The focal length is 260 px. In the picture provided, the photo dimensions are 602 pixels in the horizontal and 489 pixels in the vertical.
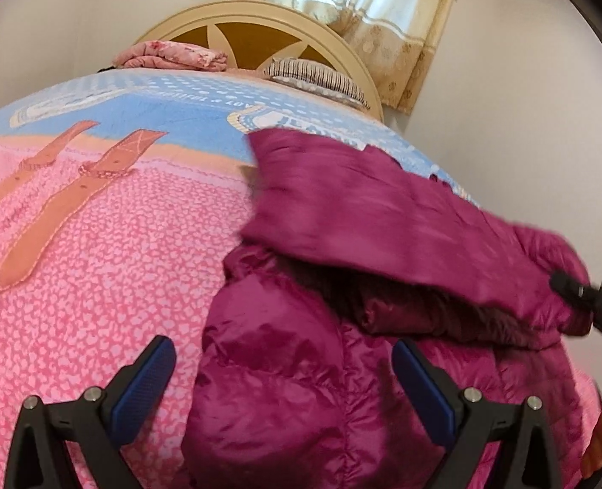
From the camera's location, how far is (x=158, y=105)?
1.254ft

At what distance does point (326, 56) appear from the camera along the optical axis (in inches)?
53.68

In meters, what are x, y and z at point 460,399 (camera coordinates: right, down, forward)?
(0.053, 0.048, 0.061)

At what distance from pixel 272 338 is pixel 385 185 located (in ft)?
0.394

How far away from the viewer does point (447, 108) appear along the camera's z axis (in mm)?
1620

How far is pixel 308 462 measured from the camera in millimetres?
69

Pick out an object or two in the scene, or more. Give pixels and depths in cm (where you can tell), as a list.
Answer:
- arched headboard (255, 12)
- bed (76, 251): 11.0 cm
- magenta puffer jacket (289, 399): 8.2 cm
- striped pillow (314, 78): 124.1 cm
- curtain (374, 12)
- folded pink cloth (170, 57): 88.8 cm

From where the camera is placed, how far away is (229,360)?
0.085 metres

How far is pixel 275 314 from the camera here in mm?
100

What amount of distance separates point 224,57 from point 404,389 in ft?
5.617

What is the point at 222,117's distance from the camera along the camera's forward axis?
1.301 feet

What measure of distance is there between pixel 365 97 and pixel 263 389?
73.70 inches

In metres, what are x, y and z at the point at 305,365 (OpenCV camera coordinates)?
(0.002, 0.047, 0.094)

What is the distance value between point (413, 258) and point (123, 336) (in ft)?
0.467

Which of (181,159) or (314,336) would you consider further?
(181,159)

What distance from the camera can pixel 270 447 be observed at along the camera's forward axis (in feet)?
0.222

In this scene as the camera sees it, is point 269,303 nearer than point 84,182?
Yes

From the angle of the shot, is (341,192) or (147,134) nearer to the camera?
(341,192)
